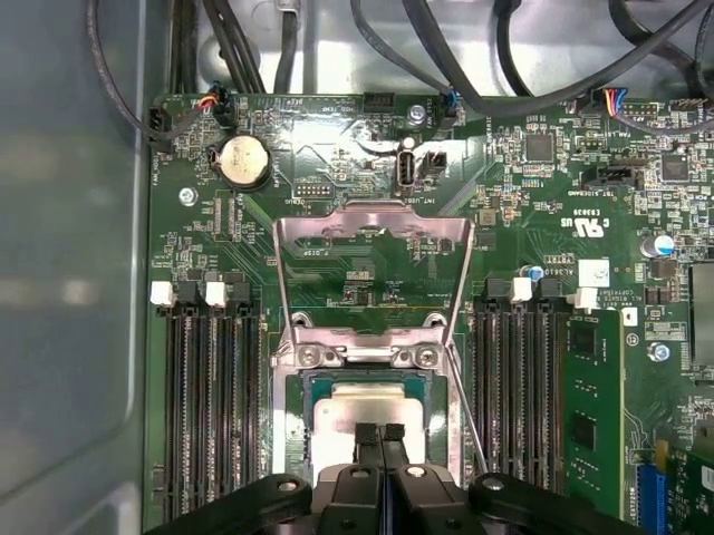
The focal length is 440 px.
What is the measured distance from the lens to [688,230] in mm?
184

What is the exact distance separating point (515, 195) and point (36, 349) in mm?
176

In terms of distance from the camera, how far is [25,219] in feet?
0.380

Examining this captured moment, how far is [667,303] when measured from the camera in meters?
0.182

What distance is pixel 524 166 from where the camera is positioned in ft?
0.605

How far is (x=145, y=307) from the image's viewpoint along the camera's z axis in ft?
0.586

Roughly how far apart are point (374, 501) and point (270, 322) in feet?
0.318

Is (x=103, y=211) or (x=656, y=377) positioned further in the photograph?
(x=656, y=377)

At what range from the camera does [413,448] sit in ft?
0.556

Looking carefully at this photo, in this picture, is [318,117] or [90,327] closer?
[90,327]

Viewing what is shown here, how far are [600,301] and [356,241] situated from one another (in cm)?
10.4

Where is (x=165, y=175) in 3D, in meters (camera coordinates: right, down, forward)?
(-0.078, -0.040, 0.183)

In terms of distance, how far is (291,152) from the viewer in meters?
0.184

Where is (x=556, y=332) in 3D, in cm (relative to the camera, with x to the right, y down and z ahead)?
(8.1, 2.4, 17.7)

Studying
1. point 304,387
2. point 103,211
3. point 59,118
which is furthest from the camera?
point 304,387

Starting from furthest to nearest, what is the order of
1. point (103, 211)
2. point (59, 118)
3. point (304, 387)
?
1. point (304, 387)
2. point (103, 211)
3. point (59, 118)

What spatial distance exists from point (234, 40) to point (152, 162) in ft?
0.216

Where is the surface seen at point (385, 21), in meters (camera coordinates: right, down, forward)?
(0.014, -0.115, 0.201)

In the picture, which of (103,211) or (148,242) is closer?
(103,211)

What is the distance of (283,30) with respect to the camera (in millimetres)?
201

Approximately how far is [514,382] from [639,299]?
6.4 cm

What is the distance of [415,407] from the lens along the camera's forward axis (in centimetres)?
17.1

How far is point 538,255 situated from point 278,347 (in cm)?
11.3
